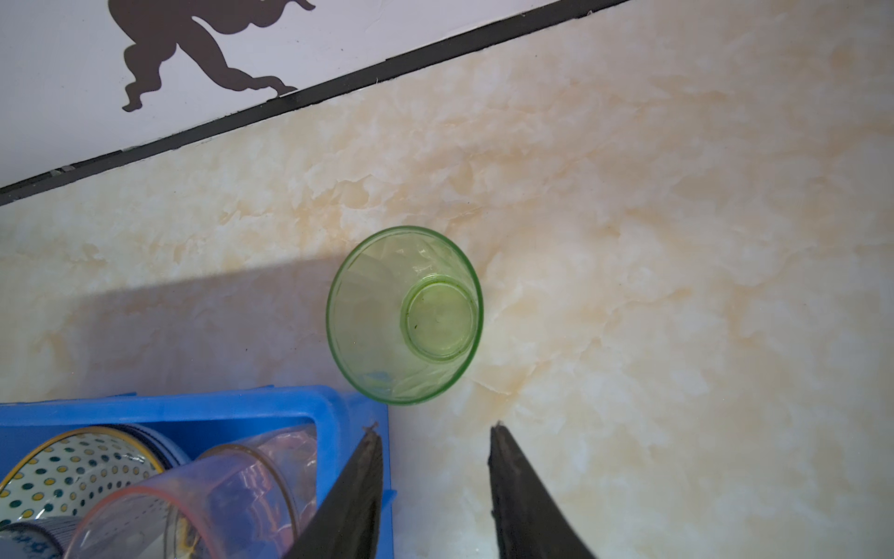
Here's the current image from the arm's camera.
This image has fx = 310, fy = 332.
Tearing strips off a print of this image starting at its bottom, which of the yellow-green translucent cup seen at (406, 314) or the pink cup seen at (193, 503) is torn away first?
The pink cup.

Using only one horizontal arrow key, which one, left or right, walks a crosshair from the yellow-green translucent cup seen at (406, 314) onto the pink cup seen at (193, 503)?
Left.

With pixel x growing to the right, is the x of the yellow-green translucent cup seen at (406, 314) minus the x of the pink cup seen at (193, 503) positive or negative?
Positive.

Would the pink cup seen at (193, 503) need a longer hook than the yellow-green translucent cup seen at (406, 314) to pull it in to the camera?
No.

